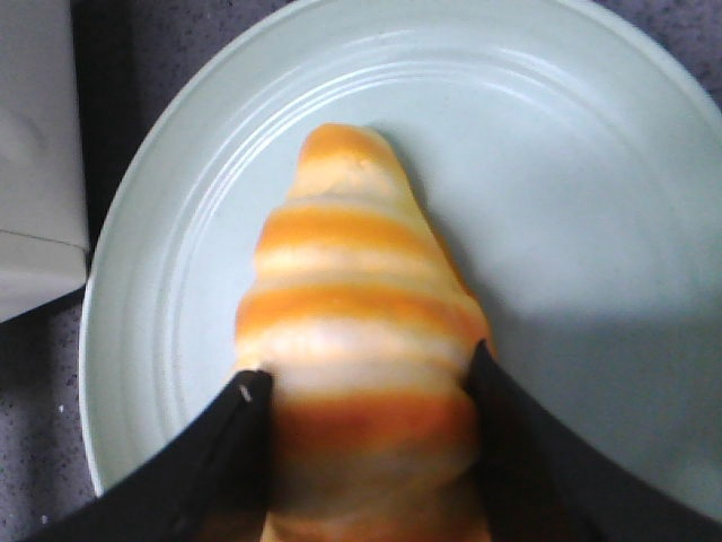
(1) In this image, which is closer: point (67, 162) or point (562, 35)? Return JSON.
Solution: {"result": "point (562, 35)"}
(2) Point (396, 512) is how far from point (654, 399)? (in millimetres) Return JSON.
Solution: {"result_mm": 70}
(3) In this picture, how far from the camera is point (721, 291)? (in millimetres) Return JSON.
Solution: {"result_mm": 119}
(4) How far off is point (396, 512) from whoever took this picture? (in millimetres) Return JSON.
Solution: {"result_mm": 97}
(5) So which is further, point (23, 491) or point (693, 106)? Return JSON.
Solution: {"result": "point (23, 491)"}
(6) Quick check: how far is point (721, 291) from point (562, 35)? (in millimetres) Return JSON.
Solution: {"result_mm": 71}
